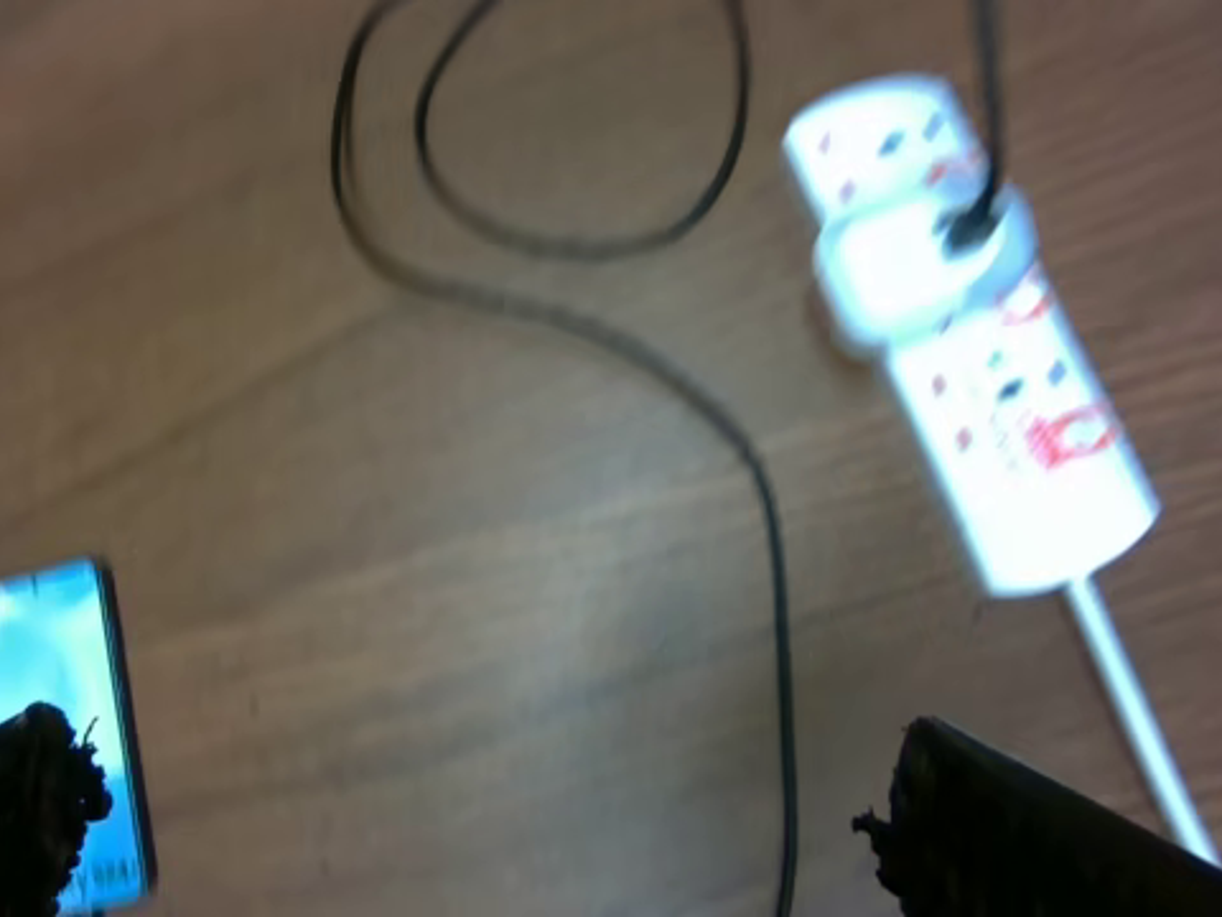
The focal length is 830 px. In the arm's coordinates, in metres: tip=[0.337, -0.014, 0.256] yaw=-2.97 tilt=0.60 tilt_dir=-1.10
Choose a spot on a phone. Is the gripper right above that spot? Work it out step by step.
Phone: pixel (49, 615)
Going straight down, the gripper lands at: (624, 624)
Error right in the picture ~ -0.284 m
Error up in the picture ~ -0.003 m
Picture right, in the arm's axes = (cos(yaw), sin(yaw)) = (cos(-2.97), sin(-2.97)) = (-0.985, -0.171)
Picture up, in the arm's axes = (-sin(yaw), cos(yaw)) = (0.171, -0.985)
Move = error right * picture right + error up * picture up = -0.284 * (-0.985, -0.171) + (-0.003) * (0.171, -0.985) = (0.279, 0.052) m
Target = tip + move = (0.337, -0.014) + (0.279, 0.052) = (0.616, 0.038) m
Distance to move = sqrt(0.279**2 + 0.052**2) = 0.284 m
Lined up (within 0.02 m)? 0.284 >= 0.02, so no
